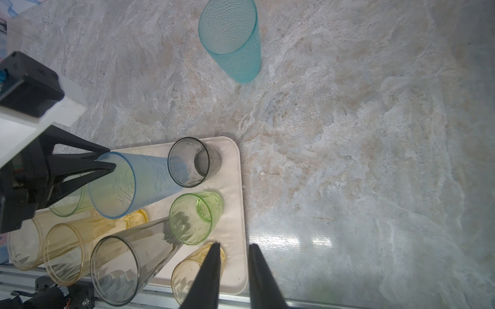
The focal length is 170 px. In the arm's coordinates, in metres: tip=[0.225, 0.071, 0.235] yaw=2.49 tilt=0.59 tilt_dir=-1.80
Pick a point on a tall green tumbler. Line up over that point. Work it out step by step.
Tall green tumbler: at (227, 29)
Going straight down, the gripper lands at: (271, 194)
Error right in the picture ~ -0.043 m
Error up in the picture ~ 0.210 m
Picture right, in the arm's axes = (cos(yaw), sin(yaw)) = (cos(2.49), sin(2.49)) = (-0.795, 0.606)
Picture up, in the arm's axes = (-sin(yaw), cos(yaw)) = (-0.606, -0.795)
Move = error right * picture right + error up * picture up = -0.043 * (-0.795, 0.606) + 0.210 * (-0.606, -0.795) = (-0.093, -0.193) m
New position = tip + move = (0.225, 0.071) + (-0.093, -0.193) = (0.132, -0.122) m
Distance to move = sqrt((-0.093)**2 + (-0.193)**2) = 0.214 m
Lined up before moving (within 0.02 m)? 0.214 >= 0.02, so no
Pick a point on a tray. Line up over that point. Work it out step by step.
Tray: at (225, 182)
Going straight down, the gripper lands at: (271, 194)
Error right in the picture ~ -0.085 m
Error up in the picture ~ 0.017 m
Picture right, in the arm's axes = (cos(yaw), sin(yaw)) = (cos(2.49), sin(2.49)) = (-0.795, 0.606)
Picture up, in the arm's axes = (-sin(yaw), cos(yaw)) = (-0.606, -0.795)
Move = error right * picture right + error up * picture up = -0.085 * (-0.795, 0.606) + 0.017 * (-0.606, -0.795) = (0.057, -0.065) m
New position = tip + move = (0.225, 0.071) + (0.057, -0.065) = (0.282, 0.006) m
Distance to move = sqrt(0.057**2 + (-0.065)**2) = 0.086 m
Lined up before moving (within 0.02 m)? 0.086 >= 0.02, so no
